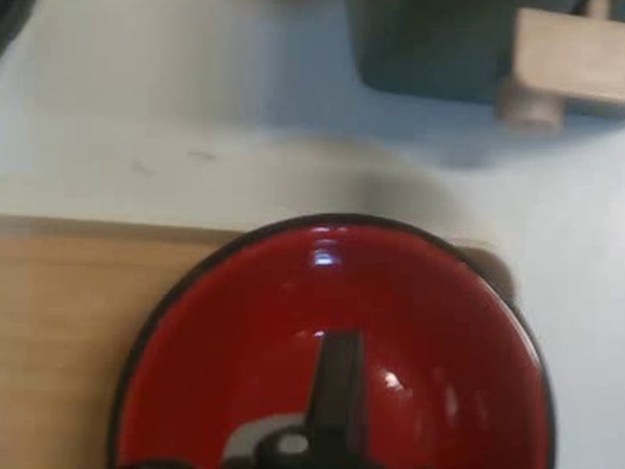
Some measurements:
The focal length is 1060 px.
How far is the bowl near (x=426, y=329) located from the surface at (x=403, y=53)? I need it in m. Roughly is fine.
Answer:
0.11 meters
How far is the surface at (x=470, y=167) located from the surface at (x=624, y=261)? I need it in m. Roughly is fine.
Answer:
0.08 meters
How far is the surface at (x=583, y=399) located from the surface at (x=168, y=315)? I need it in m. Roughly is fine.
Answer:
0.18 meters
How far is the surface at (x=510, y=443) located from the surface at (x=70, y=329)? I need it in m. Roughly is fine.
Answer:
0.18 meters
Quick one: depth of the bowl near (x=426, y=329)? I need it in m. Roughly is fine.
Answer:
0.41 meters
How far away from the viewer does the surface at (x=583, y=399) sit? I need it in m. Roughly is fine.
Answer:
0.44 meters
